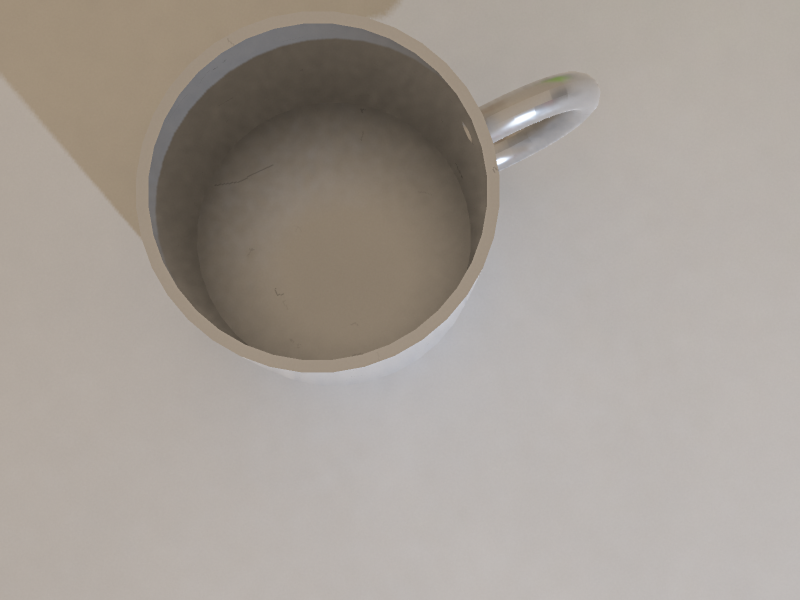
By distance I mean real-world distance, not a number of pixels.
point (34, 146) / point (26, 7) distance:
4.3cm
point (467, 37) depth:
58.2cm
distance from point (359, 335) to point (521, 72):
9.4cm
